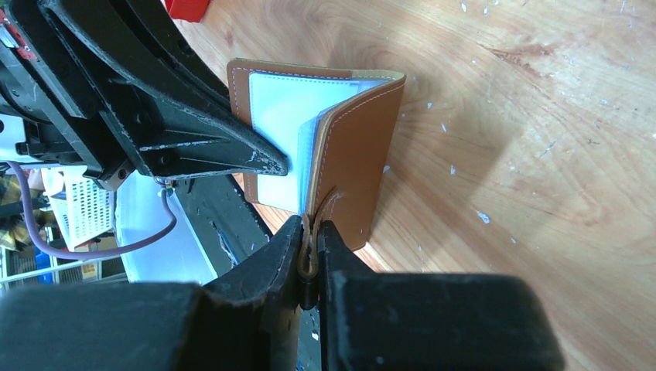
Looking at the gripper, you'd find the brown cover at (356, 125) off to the right in this shot.
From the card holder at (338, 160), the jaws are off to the left as seen in the photo.
